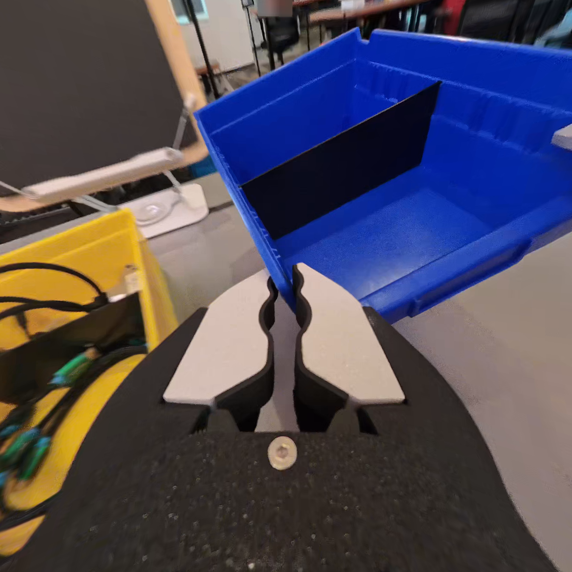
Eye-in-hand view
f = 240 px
- line length the yellow bin at x=93, y=247 to pixel x=477, y=97: 44.5 cm.
- the yellow bin at x=93, y=247 range from camera: 32.7 cm.
- pixel x=477, y=97 depth (from camera): 18.6 cm.
- the black divider at x=340, y=161 camera range: 22.0 cm.
- range to pixel x=245, y=138: 29.7 cm.
- direct distance the black divider at x=340, y=161–the empty blue bin at x=278, y=93: 13.7 cm.
- pixel x=156, y=447 distance to camera: 5.3 cm.
